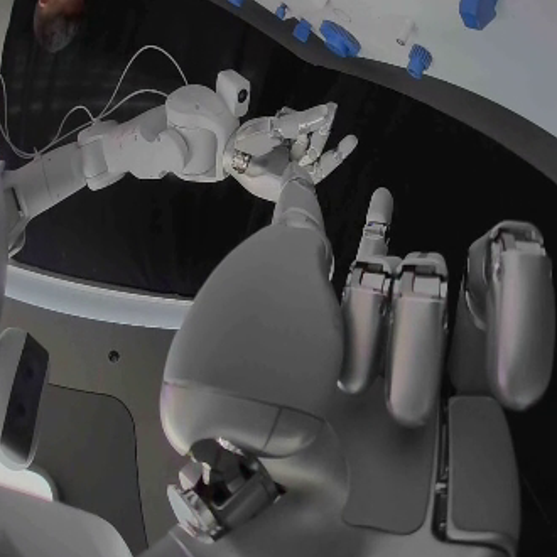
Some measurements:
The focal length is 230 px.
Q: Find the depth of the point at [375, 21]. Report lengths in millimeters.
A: Around 148 mm.
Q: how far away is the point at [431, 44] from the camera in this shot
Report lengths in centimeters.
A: 12.2 cm.
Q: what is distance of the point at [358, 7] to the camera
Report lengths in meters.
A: 0.145 m.
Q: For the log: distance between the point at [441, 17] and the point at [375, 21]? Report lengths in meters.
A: Around 0.086 m, point to point.
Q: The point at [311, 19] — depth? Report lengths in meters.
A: Estimated at 0.231 m.
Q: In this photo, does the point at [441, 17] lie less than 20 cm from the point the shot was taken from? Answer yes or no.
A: yes
